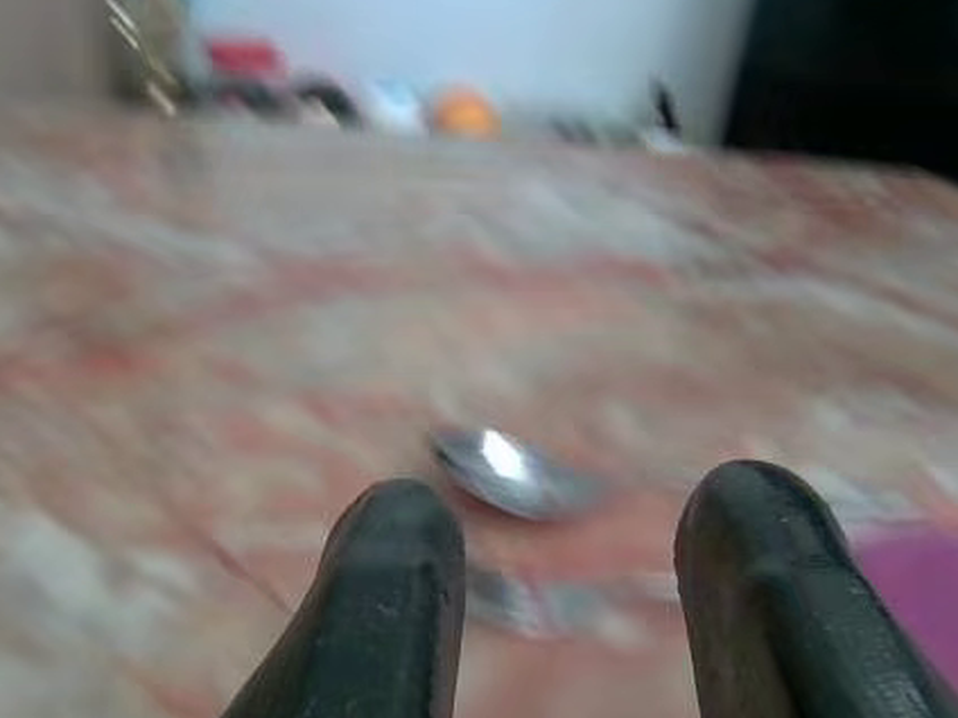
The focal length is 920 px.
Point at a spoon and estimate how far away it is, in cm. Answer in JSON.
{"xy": [498, 468], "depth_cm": 30.2}
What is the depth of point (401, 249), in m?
0.53
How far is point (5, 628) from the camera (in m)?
0.25
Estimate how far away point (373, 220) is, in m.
0.58
